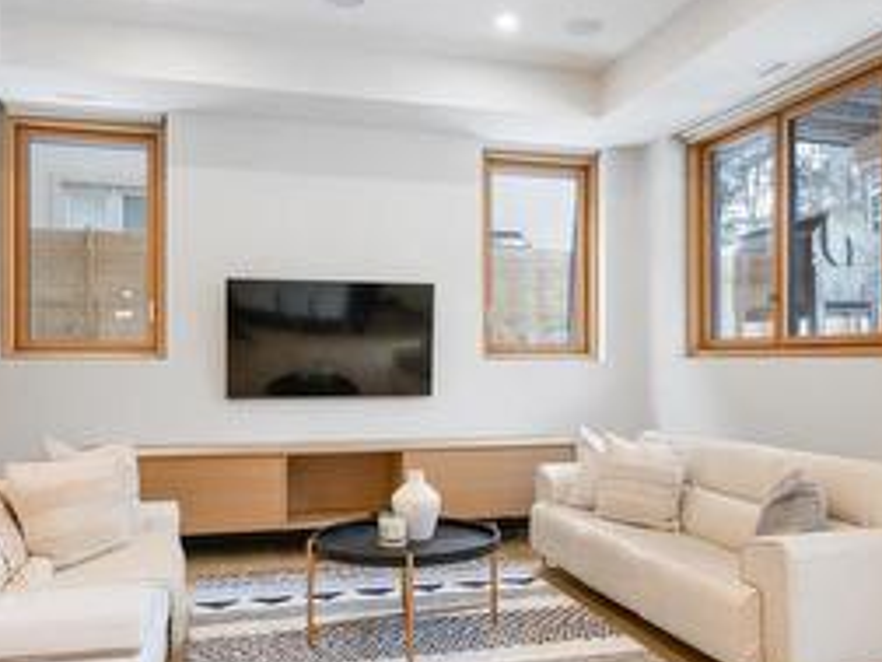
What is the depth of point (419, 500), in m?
3.473
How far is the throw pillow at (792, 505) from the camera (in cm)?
308.0
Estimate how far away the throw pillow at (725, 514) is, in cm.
362.1
